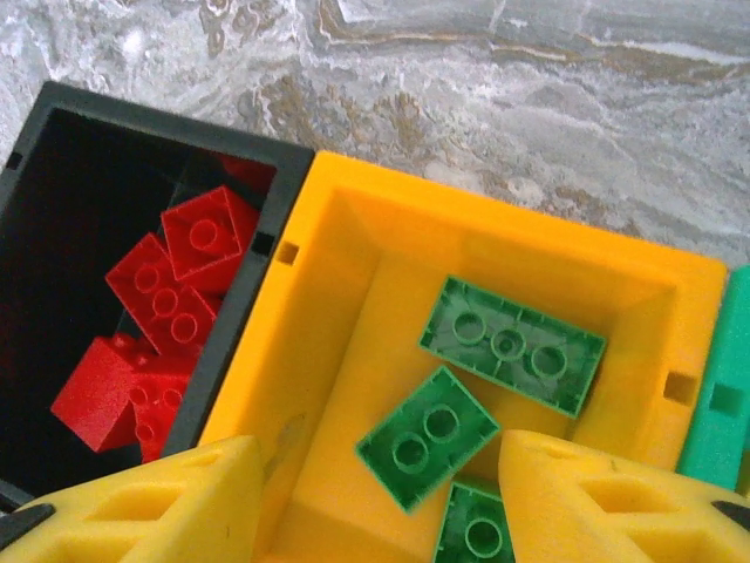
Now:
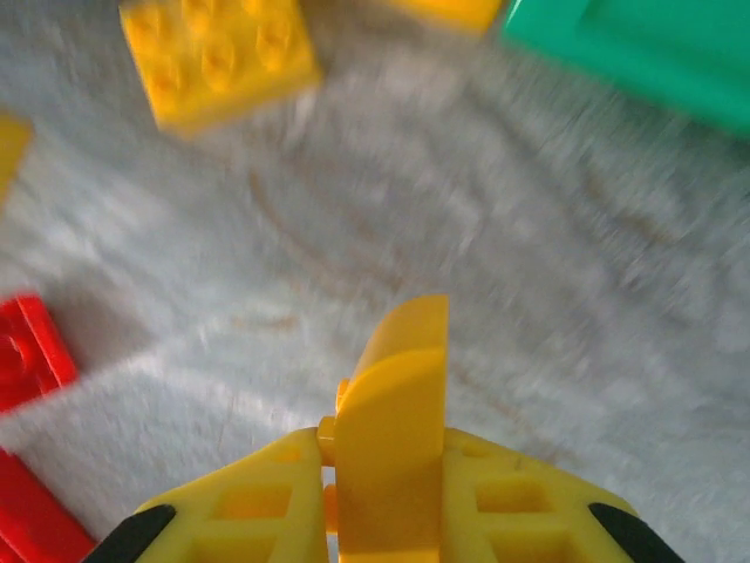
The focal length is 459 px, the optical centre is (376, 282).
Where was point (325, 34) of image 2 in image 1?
out of view
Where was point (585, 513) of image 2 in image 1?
on the gripper
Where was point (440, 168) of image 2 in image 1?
out of view
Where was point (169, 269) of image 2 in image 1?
out of view
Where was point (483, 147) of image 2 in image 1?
out of view
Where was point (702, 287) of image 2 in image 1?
out of view
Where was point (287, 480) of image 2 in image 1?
on the gripper
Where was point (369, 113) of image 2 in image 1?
out of view
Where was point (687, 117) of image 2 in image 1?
out of view
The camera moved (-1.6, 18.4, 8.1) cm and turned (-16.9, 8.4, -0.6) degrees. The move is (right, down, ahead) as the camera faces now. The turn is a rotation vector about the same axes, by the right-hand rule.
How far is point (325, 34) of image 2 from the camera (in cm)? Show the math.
In image 1: out of view, so can't triangulate
Depth: about 14.2 cm
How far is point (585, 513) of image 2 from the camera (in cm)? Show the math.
In image 1: it moves with the camera, so can't triangulate
Depth: about 6.0 cm
